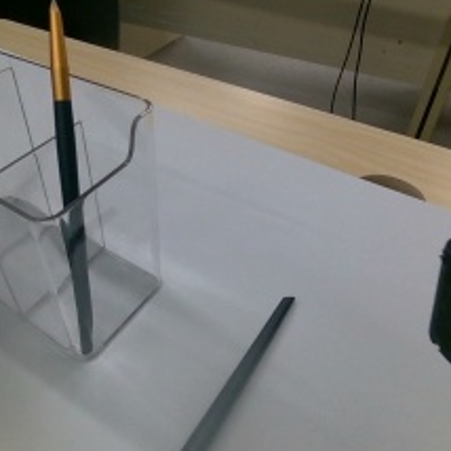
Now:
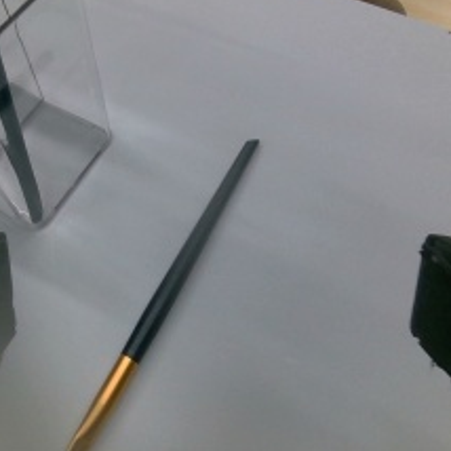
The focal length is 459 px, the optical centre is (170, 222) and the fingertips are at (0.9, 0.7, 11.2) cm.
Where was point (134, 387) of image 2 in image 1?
out of view
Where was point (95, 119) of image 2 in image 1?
[149, 267]
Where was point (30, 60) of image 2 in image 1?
[100, 212]
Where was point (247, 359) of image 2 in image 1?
out of view
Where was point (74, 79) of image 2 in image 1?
[134, 232]
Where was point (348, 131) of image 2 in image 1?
[378, 295]
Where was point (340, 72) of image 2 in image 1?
[368, 244]
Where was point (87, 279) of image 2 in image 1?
[128, 414]
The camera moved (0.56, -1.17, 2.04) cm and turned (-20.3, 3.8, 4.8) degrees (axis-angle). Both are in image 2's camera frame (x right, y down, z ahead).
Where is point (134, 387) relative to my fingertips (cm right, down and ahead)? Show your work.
Same point in image 1: out of view, so can't triangulate
Depth ≈ 16.0 cm
Right of the camera = (x - centre x) · depth / focal length = (134 - 170) · 16.0 / 459 = -1.3 cm
Down from the camera = (y - centre y) · depth / focal length = (387 - 222) · 16.0 / 459 = 5.8 cm
Offset = (right, down, depth) - fingertips = (-1.3, 5.8, 16.0) - (0.9, 0.7, 11.2) = (-2.2, 5.1, 4.8) cm
Between the fingers? no
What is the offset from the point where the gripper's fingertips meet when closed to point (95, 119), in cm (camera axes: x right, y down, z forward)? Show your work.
Same point in image 1: (149, 267)
Lens distortion: small
With the camera's turn undone = (149, 267) rotated by (20.3, -3.8, -4.8) degrees = (114, 105)
Parallax in x = 114 - 95 = 19 px
Pixels from centre = 114 - 170 = -56 px
Depth = (focal length · move right - pixels from centre · move ahead) / parallax = (459 · 0.56 - (-56) · 2.04) / 19 = (257.04 - (-114.24)) / 19 = 371.28 / 19 = 19.5 cm
Right of the camera = (x - centre x) · depth / focal length = (95 - 170) · 19.5 / 459 = -3.2 cm
Down from the camera = (y - centre y) · depth / focal length = (119 - 222) · 19.5 / 459 = -4.4 cm
Offset = (right, down, depth) - fingertips = (-3.2, -4.4, 19.5) - (0.9, 0.7, 11.2) = (-4.1, -5.1, 8.3) cm
Between the fingers? no
